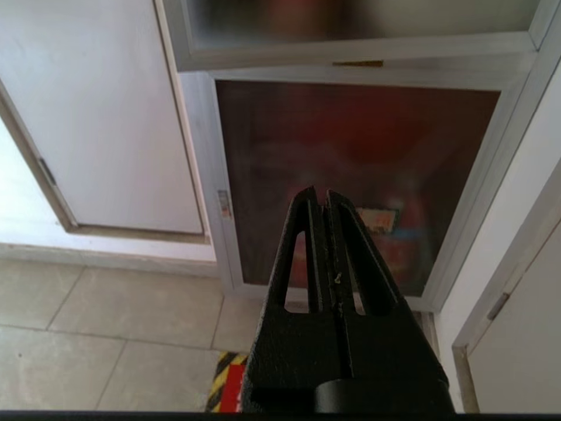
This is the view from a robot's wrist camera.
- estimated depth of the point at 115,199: 4.3 ft.
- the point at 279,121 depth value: 2.6 ft.
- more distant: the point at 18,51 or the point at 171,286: The point at 171,286.
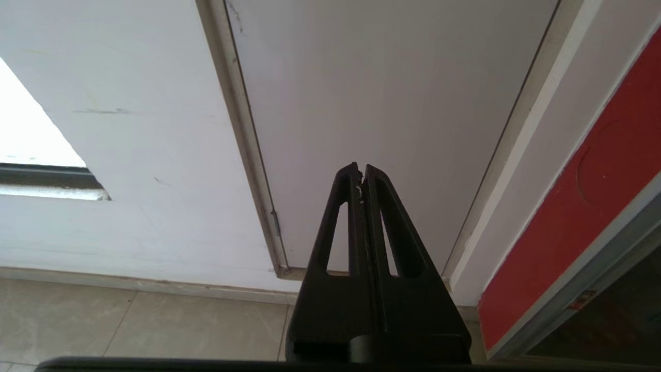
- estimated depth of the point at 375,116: 2.1 ft.
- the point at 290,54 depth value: 1.9 ft.
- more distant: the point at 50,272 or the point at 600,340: The point at 50,272.
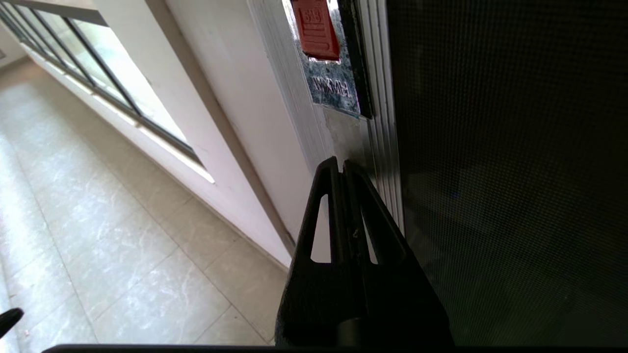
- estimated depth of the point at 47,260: 7.0 ft.
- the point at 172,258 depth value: 6.1 ft.
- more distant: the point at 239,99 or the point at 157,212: The point at 157,212.
